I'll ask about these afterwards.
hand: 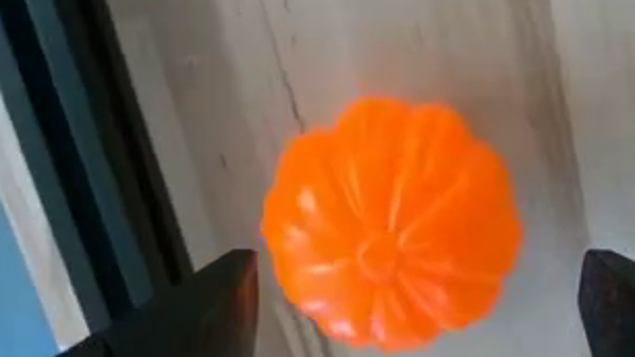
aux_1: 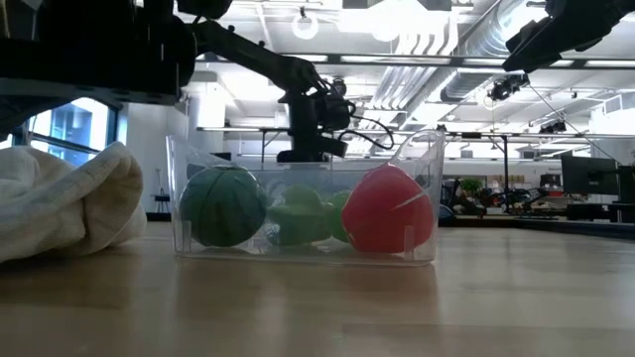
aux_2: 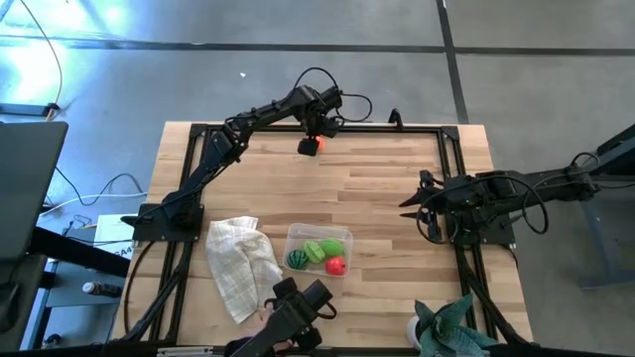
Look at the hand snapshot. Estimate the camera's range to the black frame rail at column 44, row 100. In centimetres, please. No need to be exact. 14 centimetres
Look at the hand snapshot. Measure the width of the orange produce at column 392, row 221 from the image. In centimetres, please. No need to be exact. 5 centimetres
